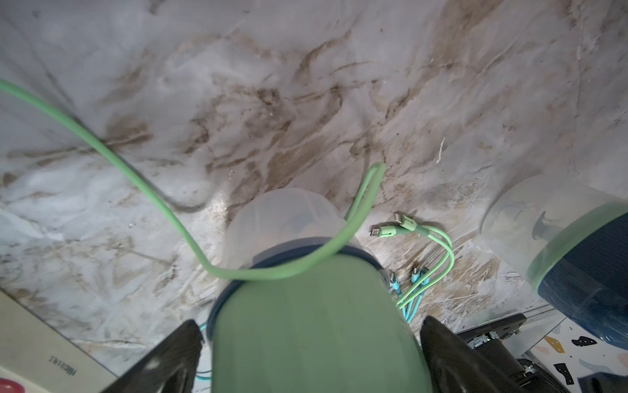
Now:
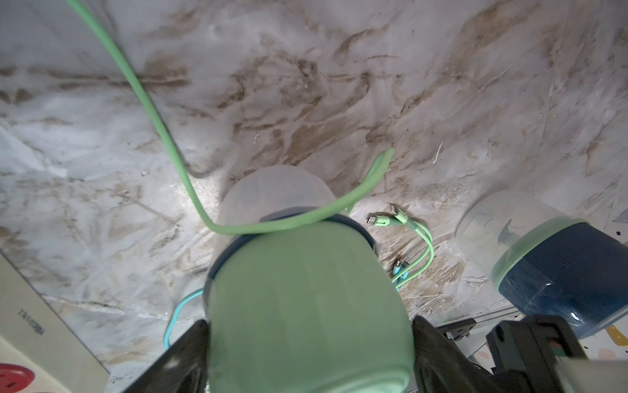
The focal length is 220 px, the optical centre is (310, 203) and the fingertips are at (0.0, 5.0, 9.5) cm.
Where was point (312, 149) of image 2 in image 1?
[292, 174]
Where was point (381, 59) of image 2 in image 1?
[350, 68]
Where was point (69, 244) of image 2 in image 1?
[81, 295]
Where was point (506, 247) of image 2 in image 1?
[542, 244]
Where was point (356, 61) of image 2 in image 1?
[321, 76]
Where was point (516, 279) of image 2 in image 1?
[557, 282]
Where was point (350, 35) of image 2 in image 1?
[308, 52]
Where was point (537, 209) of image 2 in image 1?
[579, 196]
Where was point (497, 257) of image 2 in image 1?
[531, 256]
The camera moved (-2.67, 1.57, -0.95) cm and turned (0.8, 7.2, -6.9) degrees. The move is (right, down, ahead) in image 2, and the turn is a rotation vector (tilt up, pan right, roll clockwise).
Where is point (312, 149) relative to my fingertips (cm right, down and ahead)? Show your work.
Match in image 1: (292, 174)
Lens distortion: small
Corrected for the turn = (292, 174) rotated by (-0.8, -7.2, 6.9) degrees = (267, 173)
Parallax in x = 267 - 312 = -45 px
Pixels from centre = 267 - 310 = -43 px
Depth = (focal length * move right - pixels from centre * move ahead) / parallax = (220 * (-2.67) - (-43) * (-0.95)) / (-45) = (-587.4 - 40.85) / (-45) = -628.25 / (-45) = 14.0 cm
Right of the camera: about 0.1 cm
Down from the camera: about -3.2 cm
Offset = (right, down, depth) - fingertips = (0.1, -3.2, 14.0) - (0.0, 5.0, 9.5) = (0.1, -8.2, 4.5) cm
Would closing now pinch that exact spot? no
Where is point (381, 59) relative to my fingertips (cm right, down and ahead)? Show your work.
Match in image 1: (350, 68)
Lens distortion: small
Corrected for the turn = (350, 68) rotated by (-0.8, -7.2, 6.9) degrees = (337, 79)
Parallax in x = 337 - 381 = -44 px
Pixels from centre = 337 - 310 = 27 px
Depth = (focal length * move right - pixels from centre * move ahead) / parallax = (220 * (-2.67) - 27 * (-0.95)) / (-44) = (-587.4 - (-25.65)) / (-44) = -561.75 / (-44) = 12.8 cm
Right of the camera: about 4.2 cm
Down from the camera: about -7.9 cm
Offset = (right, down, depth) - fingertips = (4.2, -7.9, 12.8) - (0.0, 5.0, 9.5) = (4.2, -12.9, 3.3) cm
Would closing now pinch that exact spot? no
